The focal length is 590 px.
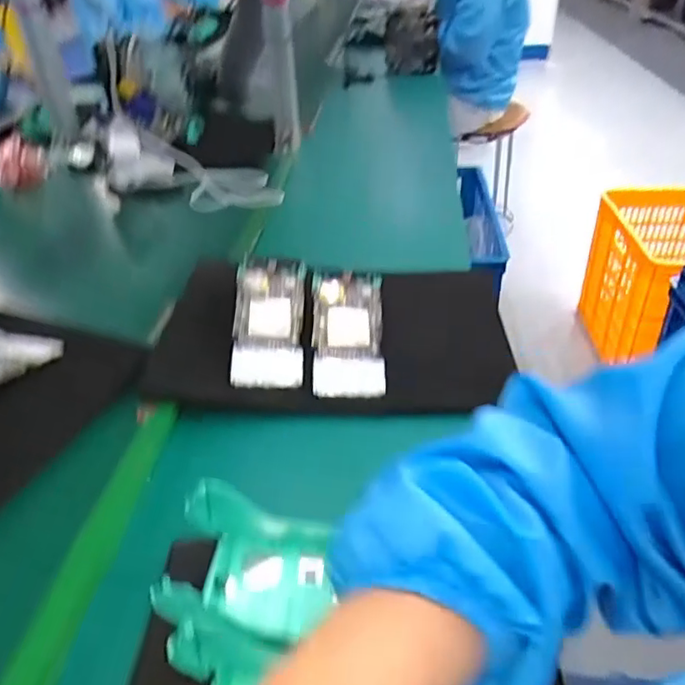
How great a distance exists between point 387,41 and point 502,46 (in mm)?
417

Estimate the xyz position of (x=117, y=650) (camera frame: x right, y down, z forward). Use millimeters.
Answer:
(-150, 206, 400)

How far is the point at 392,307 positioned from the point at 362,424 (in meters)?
0.271

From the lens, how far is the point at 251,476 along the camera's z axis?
20.52 inches

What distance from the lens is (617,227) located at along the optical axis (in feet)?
5.621

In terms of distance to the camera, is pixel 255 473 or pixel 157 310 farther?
pixel 157 310

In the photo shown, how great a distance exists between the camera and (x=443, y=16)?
177.0cm

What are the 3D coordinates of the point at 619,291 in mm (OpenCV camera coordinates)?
(810, -150, 1725)

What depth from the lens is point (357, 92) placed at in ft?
5.468

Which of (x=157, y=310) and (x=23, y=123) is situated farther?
(x=23, y=123)

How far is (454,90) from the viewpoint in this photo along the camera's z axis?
6.200 ft

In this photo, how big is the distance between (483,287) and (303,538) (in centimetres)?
45.1

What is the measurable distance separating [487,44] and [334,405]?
173.6cm

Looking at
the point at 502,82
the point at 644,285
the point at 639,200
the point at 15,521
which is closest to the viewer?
the point at 15,521

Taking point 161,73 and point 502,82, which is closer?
point 161,73

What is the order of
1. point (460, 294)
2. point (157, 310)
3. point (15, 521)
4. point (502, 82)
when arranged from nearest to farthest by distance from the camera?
point (15, 521), point (460, 294), point (157, 310), point (502, 82)

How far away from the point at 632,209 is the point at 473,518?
5.577ft

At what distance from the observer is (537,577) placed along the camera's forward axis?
255mm

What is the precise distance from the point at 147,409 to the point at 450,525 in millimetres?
353

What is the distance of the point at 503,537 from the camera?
0.262 metres

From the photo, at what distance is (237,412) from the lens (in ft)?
1.751

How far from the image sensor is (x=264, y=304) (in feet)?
1.946

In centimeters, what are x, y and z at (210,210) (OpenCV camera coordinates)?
(-20.4, -20.4, 91.7)
